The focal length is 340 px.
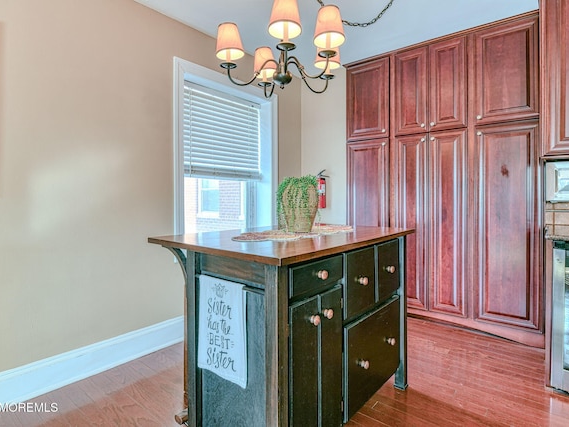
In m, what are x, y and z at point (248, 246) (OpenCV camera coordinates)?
(-0.15, 0.14, 1.42)

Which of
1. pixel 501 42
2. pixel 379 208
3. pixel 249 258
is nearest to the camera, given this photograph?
pixel 249 258

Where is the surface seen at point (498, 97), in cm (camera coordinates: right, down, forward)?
(171, -93, 279)

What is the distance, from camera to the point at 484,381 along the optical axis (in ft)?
7.22

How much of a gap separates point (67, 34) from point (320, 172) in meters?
2.58

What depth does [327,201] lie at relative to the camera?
3922mm

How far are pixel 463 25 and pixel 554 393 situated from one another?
2.73 meters

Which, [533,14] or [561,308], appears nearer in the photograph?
[561,308]

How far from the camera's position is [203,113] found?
3.02 metres

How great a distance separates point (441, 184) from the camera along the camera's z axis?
3071 mm

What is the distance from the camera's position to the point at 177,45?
273cm

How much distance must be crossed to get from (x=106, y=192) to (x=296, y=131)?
7.58 feet

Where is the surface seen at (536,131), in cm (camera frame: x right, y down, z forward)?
(190, -62, 264)

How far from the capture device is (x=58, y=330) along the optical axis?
2.11 metres

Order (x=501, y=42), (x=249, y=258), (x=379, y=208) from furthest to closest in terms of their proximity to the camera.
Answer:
(x=379, y=208), (x=501, y=42), (x=249, y=258)

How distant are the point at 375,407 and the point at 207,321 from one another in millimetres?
1119

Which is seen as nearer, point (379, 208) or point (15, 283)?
point (15, 283)

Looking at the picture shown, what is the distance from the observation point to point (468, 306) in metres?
2.95

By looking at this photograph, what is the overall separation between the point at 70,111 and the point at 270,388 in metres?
2.03

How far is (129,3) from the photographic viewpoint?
243 cm

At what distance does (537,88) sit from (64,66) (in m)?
3.29

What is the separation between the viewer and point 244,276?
4.43 ft

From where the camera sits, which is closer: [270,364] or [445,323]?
[270,364]
